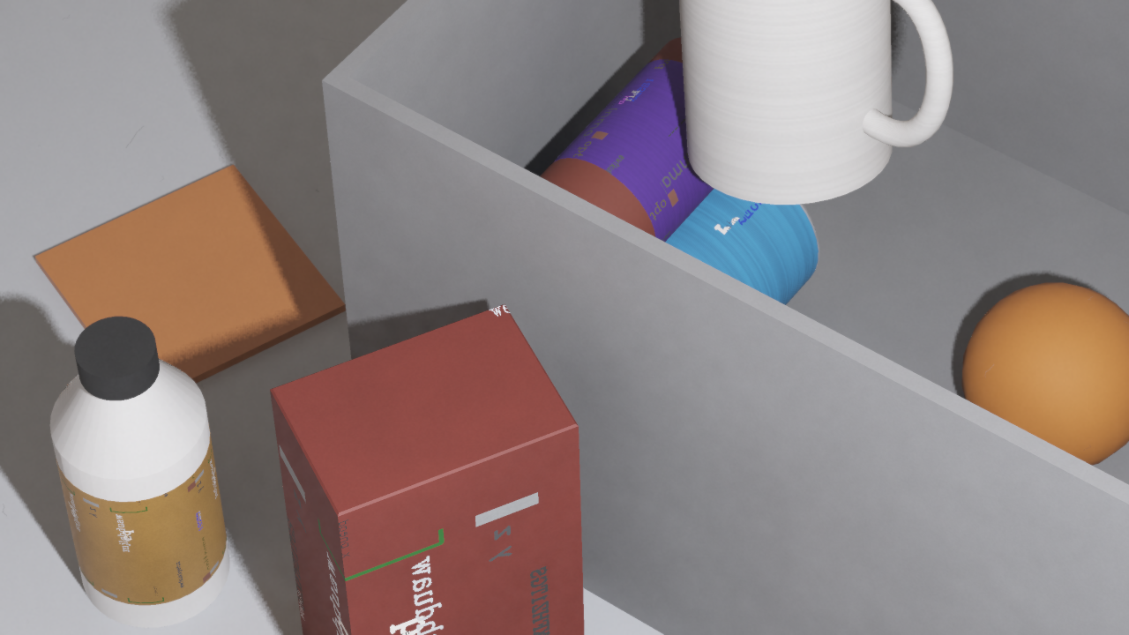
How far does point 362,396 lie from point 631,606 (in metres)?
0.193

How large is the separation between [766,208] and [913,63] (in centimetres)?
14.5

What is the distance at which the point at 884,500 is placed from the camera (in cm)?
119.5

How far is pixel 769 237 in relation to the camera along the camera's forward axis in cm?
139.6

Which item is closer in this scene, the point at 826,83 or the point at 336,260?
the point at 826,83

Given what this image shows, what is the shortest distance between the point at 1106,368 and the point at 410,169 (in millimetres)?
292

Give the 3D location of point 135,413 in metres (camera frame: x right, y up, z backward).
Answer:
(-0.158, -0.035, -1.278)

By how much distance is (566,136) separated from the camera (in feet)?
4.644

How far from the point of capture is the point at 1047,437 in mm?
1350

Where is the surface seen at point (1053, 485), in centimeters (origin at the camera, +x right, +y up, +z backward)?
(16.0, -5.5, -112.9)

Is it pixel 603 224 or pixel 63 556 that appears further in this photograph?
pixel 63 556

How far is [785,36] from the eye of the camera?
126.2 cm

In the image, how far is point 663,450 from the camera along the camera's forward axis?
4.140 feet

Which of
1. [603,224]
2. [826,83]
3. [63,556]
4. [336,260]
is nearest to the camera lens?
[603,224]

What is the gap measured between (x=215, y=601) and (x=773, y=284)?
25.7 cm

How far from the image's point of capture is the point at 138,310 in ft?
4.785

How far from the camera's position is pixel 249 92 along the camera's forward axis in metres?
1.547
